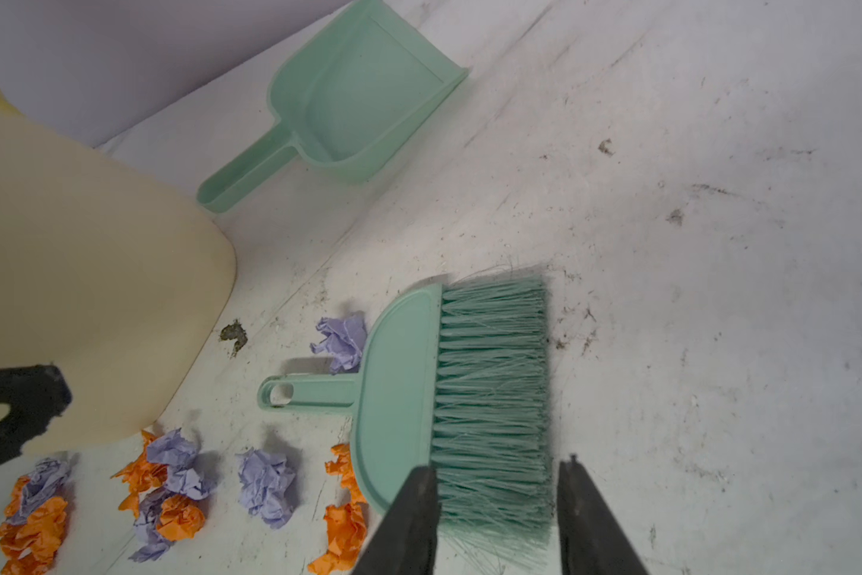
Does the green dustpan at (363, 85) fail to be nearer the camera than the green hand brush at (441, 399)? Yes
A time-of-flight sensor at the camera times light round trips. Which gives the longer round trip: the green hand brush at (441, 399) or the green dustpan at (363, 85)? The green dustpan
In a 180-degree rotated copy of this photo, is the gripper to the right of the green dustpan at (363, 85)? No
